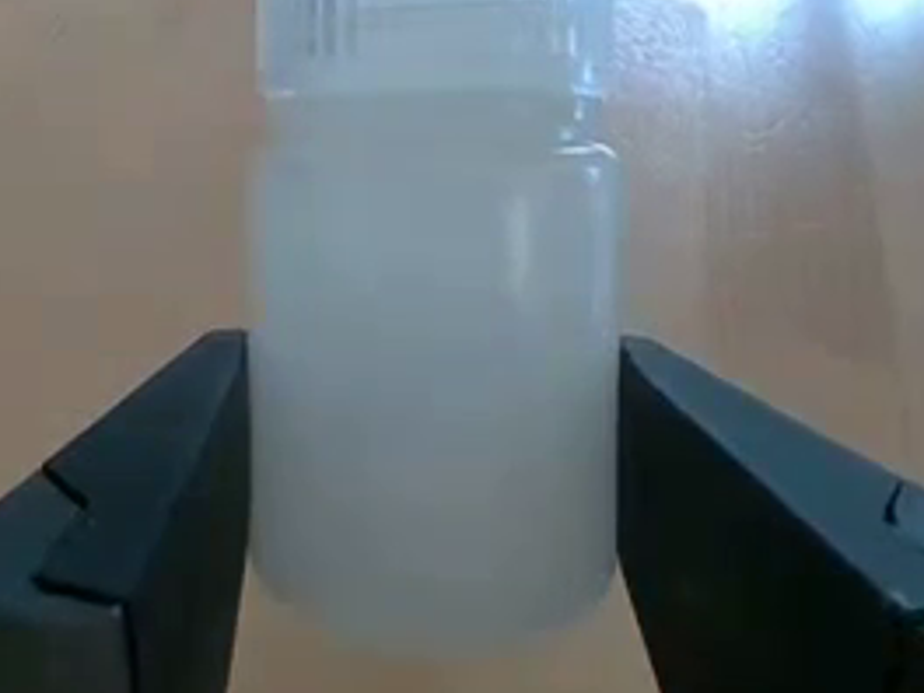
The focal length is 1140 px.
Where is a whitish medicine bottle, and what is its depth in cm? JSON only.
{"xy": [435, 180], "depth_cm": 8.8}
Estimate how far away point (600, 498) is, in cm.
9.4
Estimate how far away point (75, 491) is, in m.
0.075
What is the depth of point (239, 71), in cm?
28.5
